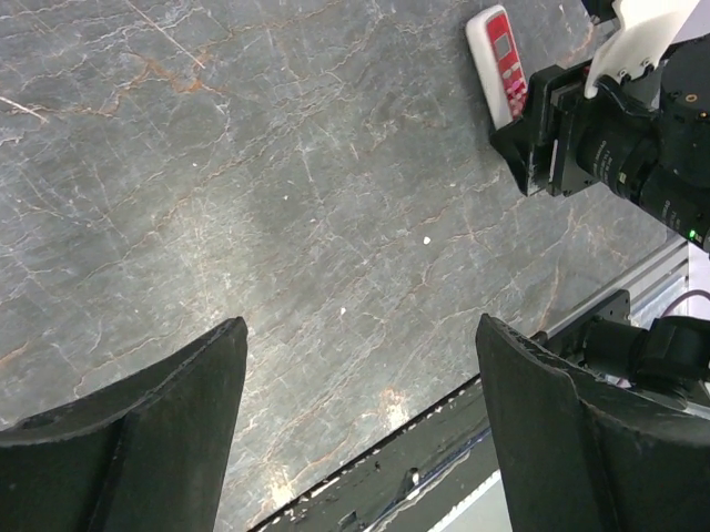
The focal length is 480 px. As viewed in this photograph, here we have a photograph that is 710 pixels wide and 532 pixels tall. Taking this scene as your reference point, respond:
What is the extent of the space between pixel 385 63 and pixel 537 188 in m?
0.15

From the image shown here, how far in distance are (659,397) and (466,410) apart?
0.21 metres

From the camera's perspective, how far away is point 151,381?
0.312 ft

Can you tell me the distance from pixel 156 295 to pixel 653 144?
0.31m

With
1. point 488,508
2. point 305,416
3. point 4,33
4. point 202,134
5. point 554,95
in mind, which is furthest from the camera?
point 488,508

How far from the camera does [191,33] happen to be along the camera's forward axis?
0.906 ft

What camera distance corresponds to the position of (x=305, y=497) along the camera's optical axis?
0.37 meters

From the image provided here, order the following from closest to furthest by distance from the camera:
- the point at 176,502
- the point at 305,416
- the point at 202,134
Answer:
the point at 176,502
the point at 202,134
the point at 305,416

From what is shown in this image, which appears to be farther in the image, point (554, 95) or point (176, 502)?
point (554, 95)

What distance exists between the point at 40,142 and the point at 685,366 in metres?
0.55

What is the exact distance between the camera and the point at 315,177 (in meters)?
0.34

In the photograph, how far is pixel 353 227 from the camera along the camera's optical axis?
0.36 meters

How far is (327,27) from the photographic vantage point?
32.6cm

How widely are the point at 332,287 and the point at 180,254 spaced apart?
0.11 metres

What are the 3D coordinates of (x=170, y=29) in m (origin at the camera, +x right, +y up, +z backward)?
(-0.104, 0.133, -0.270)

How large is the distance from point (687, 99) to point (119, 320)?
31.3cm

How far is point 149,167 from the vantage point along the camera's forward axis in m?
0.27

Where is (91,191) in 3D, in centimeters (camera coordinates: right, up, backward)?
(-14.1, 4.0, -25.8)

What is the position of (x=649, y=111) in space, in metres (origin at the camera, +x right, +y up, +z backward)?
(0.185, 0.097, -0.293)

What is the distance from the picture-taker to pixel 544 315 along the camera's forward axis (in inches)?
20.55

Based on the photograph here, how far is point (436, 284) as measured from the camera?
41.9cm

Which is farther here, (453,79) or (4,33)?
(453,79)

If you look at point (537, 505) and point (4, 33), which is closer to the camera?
point (537, 505)
